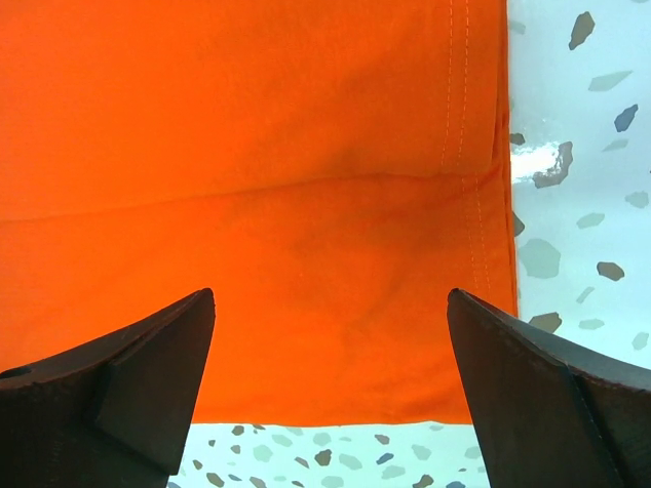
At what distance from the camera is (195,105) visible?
0.200m

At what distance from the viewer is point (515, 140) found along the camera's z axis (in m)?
0.178

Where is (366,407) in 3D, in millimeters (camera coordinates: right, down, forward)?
(27, 108, 263)

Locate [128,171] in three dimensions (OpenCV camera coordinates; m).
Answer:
(-0.108, -0.040, 0.224)

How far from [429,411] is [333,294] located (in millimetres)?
101

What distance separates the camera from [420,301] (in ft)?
0.724

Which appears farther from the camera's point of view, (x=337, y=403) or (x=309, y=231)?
(x=337, y=403)

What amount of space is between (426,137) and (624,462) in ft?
0.474

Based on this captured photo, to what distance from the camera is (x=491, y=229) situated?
0.195 metres

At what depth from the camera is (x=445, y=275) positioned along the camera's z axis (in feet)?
0.690

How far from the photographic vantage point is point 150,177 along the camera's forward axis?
0.222 m

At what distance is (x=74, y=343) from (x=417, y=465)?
10.51 inches

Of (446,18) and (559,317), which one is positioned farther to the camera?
(559,317)

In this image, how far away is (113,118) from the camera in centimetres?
21.3

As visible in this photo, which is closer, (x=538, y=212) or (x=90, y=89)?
(x=538, y=212)

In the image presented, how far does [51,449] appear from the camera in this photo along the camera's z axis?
64 millimetres

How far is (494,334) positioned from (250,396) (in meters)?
0.221

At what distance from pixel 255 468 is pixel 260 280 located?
0.182 metres

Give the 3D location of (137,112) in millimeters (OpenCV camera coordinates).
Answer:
(-97, -68, 209)

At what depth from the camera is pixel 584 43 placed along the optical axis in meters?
0.157

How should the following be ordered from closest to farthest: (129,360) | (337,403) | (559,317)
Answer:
(129,360), (559,317), (337,403)

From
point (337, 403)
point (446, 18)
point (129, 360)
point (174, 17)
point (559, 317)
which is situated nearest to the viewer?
point (129, 360)

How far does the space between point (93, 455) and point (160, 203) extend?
0.172 metres
